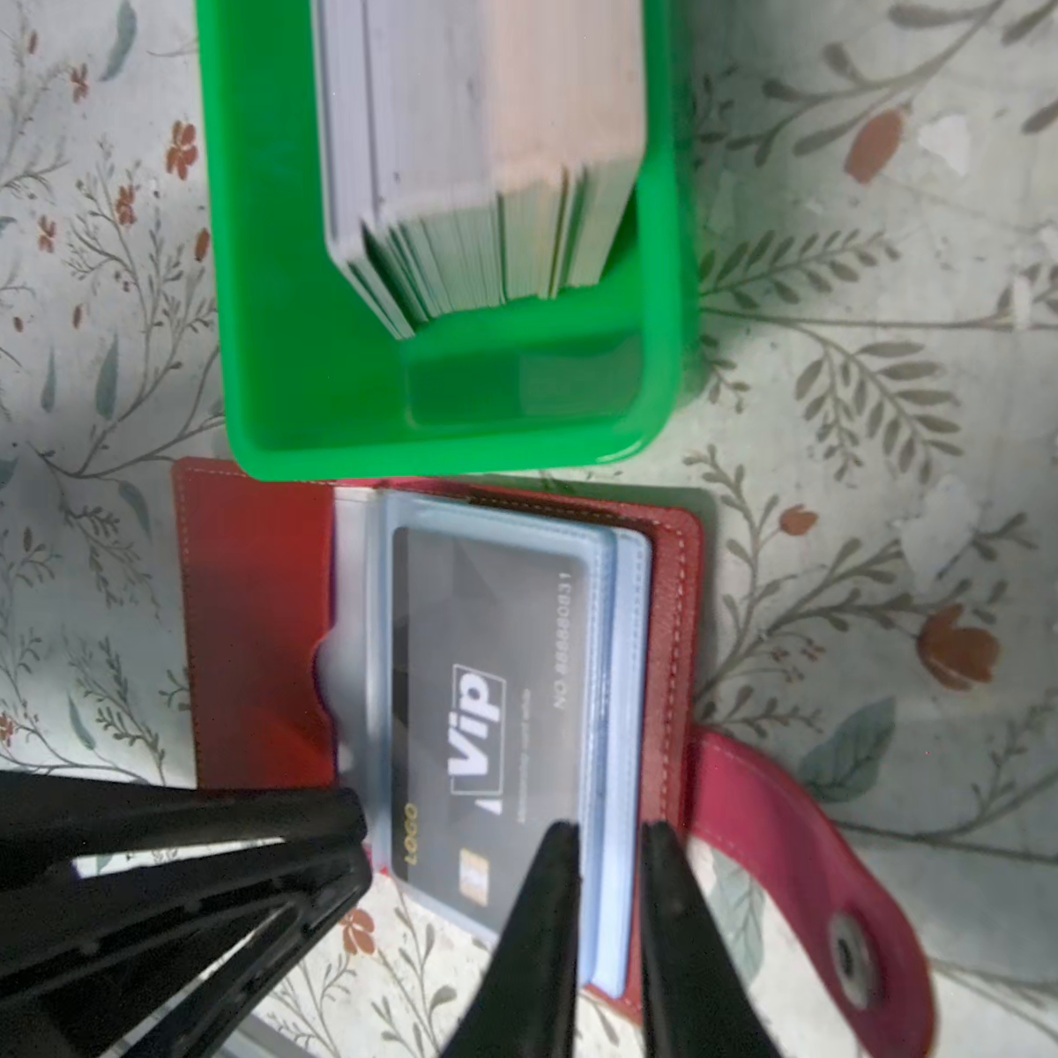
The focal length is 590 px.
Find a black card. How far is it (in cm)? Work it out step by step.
Location: (491, 604)
Edge pixels: (489, 927), (490, 543)
Apparent size = sqrt((490 - 489)^2 + (927 - 543)^2) = 384 px
Real size ≈ 8.5 cm
Depth = focal length * real size / apparent size = 590 * 8.5 / 384 = 13.1 cm
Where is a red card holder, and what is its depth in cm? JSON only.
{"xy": [256, 531], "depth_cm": 16.1}
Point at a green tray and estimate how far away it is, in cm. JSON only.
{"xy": [532, 383], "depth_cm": 13.3}
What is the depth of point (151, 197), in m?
0.195
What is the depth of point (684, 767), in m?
0.117
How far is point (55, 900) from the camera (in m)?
0.107
